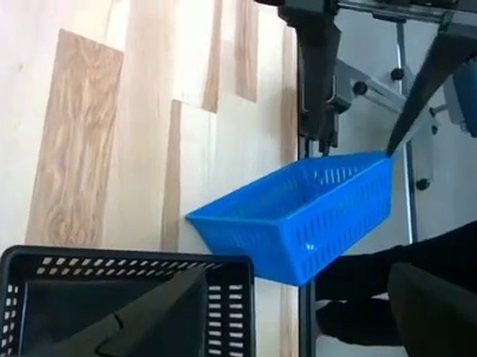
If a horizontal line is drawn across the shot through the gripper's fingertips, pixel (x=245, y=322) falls below it.
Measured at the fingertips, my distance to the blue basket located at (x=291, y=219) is 136 mm.
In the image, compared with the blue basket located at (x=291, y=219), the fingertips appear lower.
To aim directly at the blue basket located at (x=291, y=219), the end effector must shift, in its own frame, down.
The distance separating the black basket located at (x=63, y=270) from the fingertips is 183 mm.
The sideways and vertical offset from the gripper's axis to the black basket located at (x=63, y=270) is 134 mm to the left and 56 mm down.
